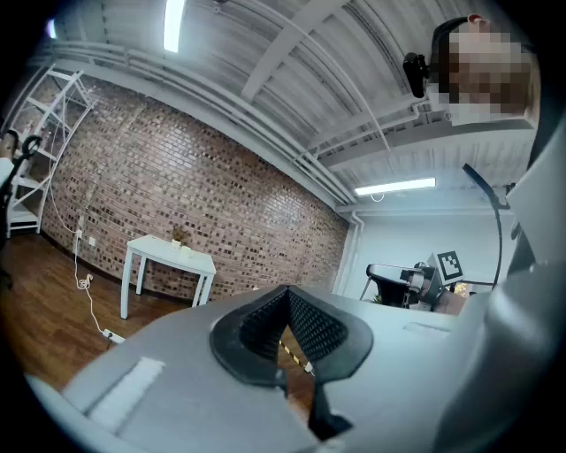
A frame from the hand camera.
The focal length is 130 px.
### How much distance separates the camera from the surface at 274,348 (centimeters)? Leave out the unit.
8.0

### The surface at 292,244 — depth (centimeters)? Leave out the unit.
236.0

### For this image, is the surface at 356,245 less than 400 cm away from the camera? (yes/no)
Yes.

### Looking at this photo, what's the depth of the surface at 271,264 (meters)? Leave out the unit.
2.116

